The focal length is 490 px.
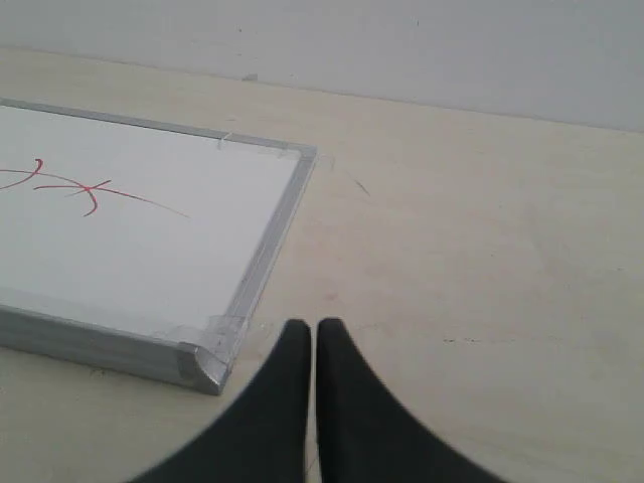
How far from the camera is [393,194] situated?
1.566 ft

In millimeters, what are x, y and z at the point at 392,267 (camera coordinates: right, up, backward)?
(57, -36, -393)

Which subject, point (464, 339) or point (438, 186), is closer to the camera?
point (464, 339)

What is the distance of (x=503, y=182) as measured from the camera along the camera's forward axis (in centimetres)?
50.6

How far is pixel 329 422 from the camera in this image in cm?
9.0

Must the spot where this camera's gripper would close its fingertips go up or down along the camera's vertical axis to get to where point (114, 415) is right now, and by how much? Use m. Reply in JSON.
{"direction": "down", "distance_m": 0.076}

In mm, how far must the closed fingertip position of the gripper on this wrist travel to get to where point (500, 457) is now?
207

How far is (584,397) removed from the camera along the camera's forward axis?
0.307 meters

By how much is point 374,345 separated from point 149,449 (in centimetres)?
14.7

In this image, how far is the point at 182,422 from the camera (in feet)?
0.914

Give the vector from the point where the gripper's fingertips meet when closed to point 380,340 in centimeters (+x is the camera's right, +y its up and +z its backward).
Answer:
(4.1, -4.8, -21.3)

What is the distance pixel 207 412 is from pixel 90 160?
310 millimetres

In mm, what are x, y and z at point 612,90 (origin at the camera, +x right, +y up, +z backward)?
(348, 157, -597)

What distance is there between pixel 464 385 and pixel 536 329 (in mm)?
79

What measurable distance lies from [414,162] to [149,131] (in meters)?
0.290

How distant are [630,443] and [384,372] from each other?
0.142m

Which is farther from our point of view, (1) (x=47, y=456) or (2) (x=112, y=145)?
(2) (x=112, y=145)

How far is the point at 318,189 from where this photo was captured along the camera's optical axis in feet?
1.561

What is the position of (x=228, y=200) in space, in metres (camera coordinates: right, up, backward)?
(-0.083, 0.019, -0.450)

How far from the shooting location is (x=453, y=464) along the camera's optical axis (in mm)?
65

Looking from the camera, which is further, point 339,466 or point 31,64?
point 31,64

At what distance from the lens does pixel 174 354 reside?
0.905ft

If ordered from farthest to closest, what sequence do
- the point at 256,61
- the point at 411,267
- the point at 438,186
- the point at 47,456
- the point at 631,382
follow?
1. the point at 256,61
2. the point at 438,186
3. the point at 411,267
4. the point at 631,382
5. the point at 47,456

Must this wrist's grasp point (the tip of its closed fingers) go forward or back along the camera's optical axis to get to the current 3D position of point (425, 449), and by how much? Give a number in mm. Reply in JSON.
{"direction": "back", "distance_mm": 52}

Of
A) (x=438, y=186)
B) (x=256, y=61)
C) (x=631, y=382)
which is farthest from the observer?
(x=256, y=61)

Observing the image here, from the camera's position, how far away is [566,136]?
0.601 metres

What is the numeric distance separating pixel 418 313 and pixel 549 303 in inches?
4.01
